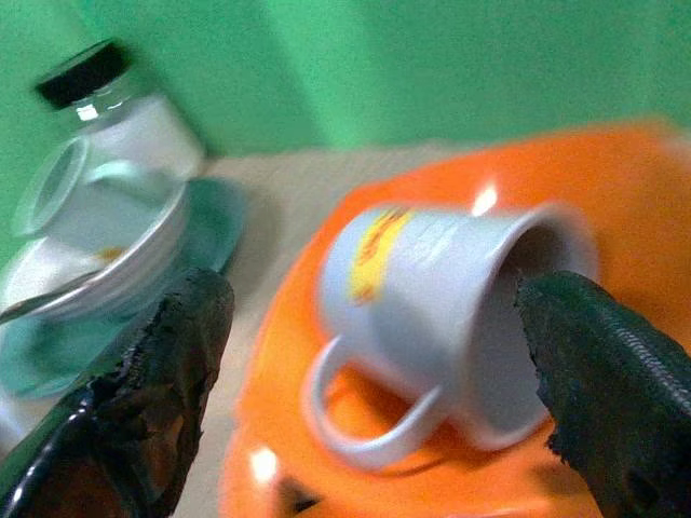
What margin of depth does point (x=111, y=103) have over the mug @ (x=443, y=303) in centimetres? 27.6 cm
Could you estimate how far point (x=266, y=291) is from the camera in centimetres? 30.8 cm
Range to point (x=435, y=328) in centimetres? 14.0 cm
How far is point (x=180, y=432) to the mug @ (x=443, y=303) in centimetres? 9.1 cm
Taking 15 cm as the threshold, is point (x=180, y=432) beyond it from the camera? no
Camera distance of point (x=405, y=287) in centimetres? 15.5 cm
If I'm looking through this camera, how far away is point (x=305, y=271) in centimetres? 22.6 cm
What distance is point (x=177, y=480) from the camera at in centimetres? 7.1 cm
